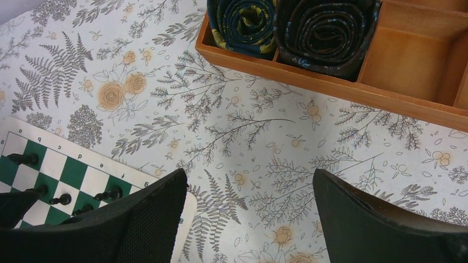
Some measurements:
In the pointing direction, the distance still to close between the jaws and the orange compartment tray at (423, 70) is 15.0 centimeters.
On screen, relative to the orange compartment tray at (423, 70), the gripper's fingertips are lower.
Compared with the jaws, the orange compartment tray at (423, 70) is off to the right.
